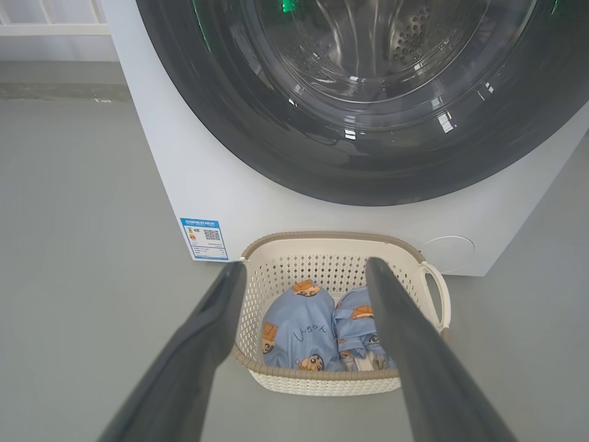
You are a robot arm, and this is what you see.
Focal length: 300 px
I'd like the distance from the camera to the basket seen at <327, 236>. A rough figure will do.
The depth is 512 millimeters.
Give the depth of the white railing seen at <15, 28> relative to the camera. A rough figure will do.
1010 millimeters.
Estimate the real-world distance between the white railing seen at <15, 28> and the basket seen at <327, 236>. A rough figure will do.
Best guess: 1298 millimeters.
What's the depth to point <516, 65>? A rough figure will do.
Its depth is about 298 millimeters.
